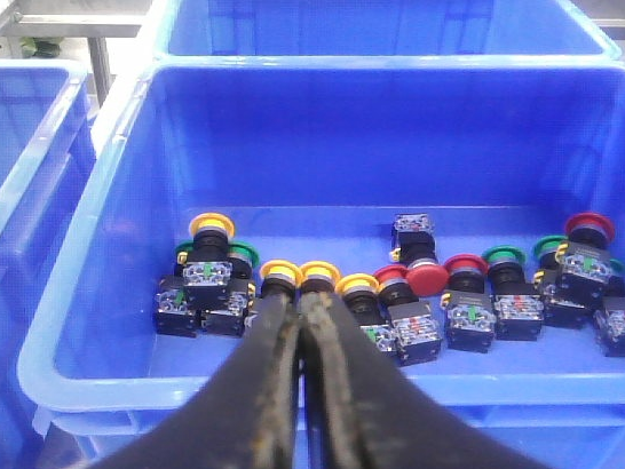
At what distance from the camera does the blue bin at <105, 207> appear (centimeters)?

Looks like 34.2 centimeters.

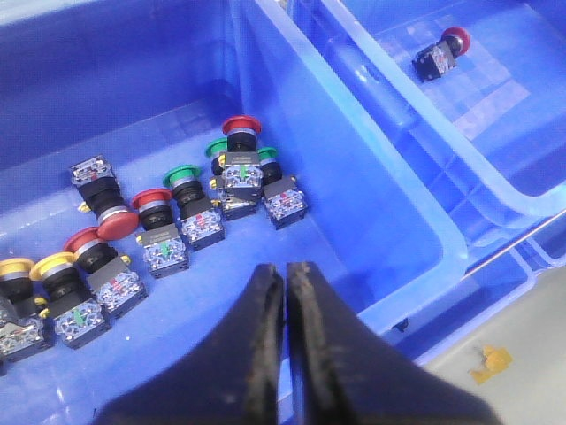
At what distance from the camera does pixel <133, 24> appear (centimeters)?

Looks like 37.0 centimeters.

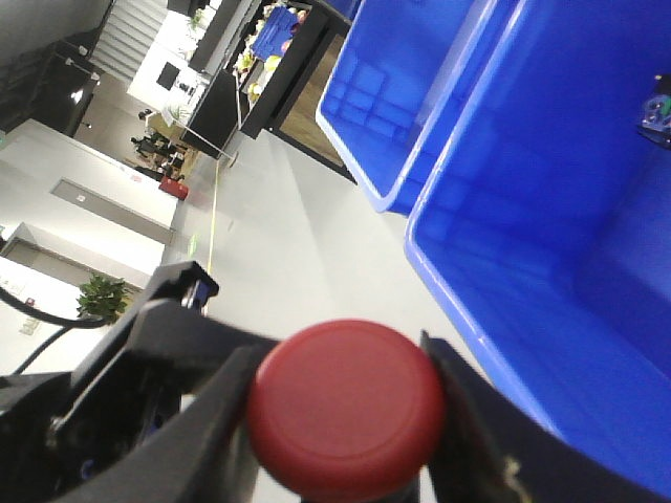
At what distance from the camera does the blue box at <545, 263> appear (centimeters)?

Looks like 44.2 centimeters.

